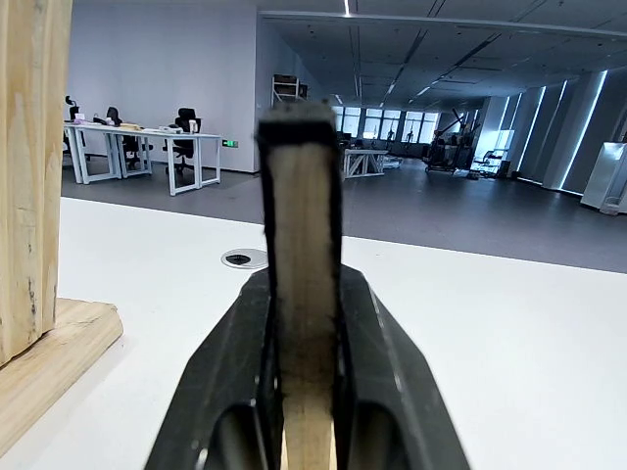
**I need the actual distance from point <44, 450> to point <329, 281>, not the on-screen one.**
Around 210 mm

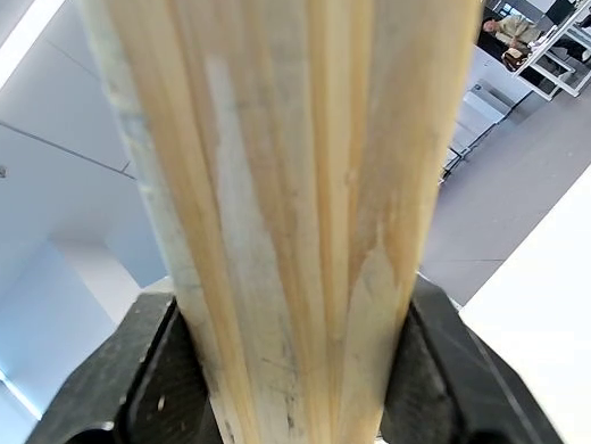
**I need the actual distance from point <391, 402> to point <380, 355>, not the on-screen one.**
Around 13 mm

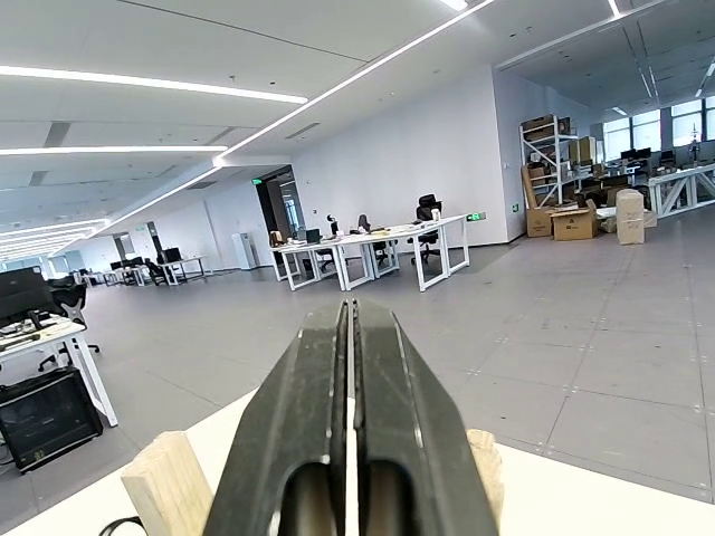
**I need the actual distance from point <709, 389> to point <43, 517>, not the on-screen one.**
Around 2162 mm

